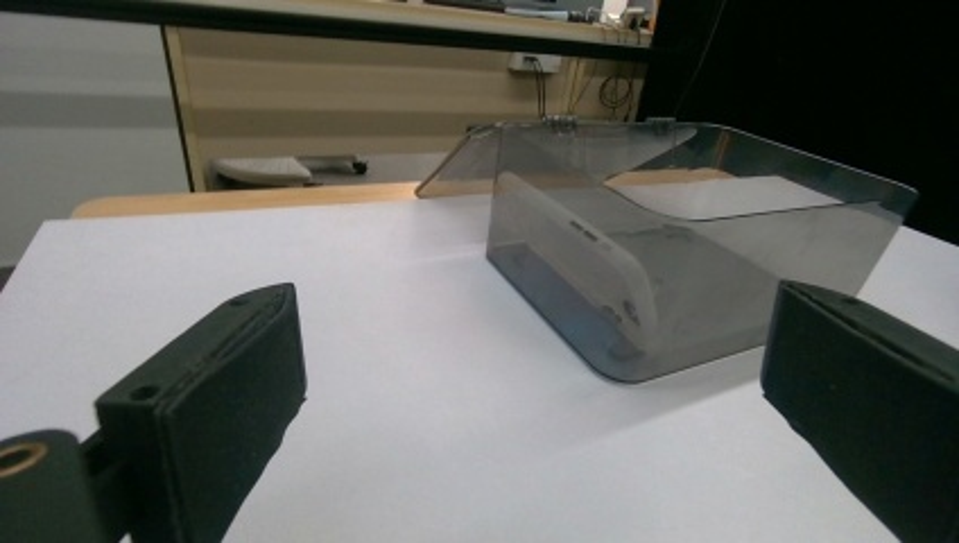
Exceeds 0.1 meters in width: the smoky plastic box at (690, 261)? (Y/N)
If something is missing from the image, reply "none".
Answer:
Y
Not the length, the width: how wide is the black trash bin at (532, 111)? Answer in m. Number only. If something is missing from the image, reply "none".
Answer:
none
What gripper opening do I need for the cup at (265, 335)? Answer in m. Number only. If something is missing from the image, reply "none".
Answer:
none
